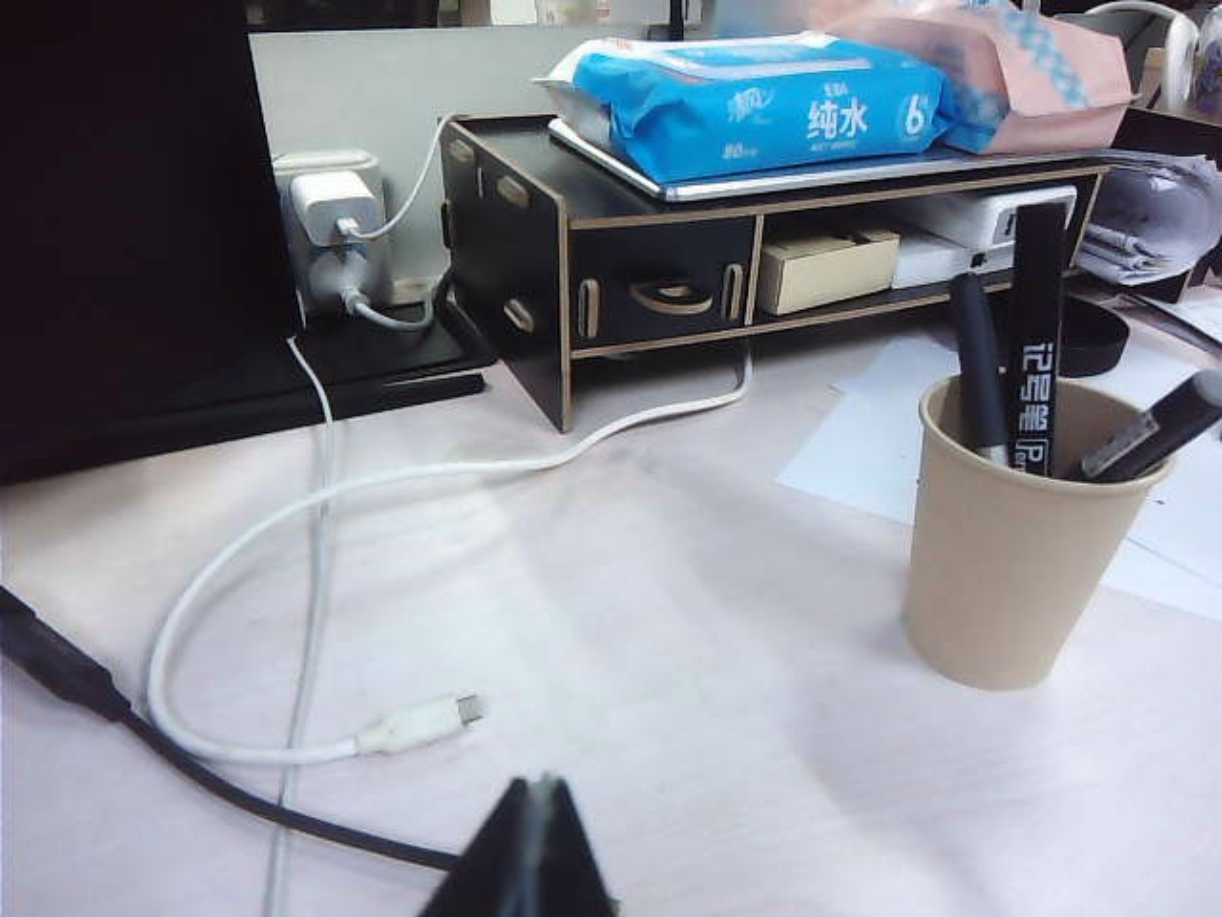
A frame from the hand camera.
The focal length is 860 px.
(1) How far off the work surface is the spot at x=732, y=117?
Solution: approx. 14.6 cm
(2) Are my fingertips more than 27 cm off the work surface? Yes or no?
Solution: no
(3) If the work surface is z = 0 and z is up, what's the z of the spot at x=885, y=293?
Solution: approx. 4.2 cm
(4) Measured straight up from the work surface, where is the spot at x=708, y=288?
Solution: approx. 6.7 cm
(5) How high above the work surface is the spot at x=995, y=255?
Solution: approx. 5.5 cm
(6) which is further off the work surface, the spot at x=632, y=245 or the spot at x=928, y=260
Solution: the spot at x=632, y=245
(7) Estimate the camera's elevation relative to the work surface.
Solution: approx. 22.5 cm
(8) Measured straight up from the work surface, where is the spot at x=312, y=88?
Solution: approx. 13.0 cm
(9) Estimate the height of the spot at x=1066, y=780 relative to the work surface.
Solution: approx. 0.0 cm
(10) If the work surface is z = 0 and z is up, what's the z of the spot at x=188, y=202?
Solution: approx. 12.1 cm
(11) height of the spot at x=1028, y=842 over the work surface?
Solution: approx. 0.0 cm
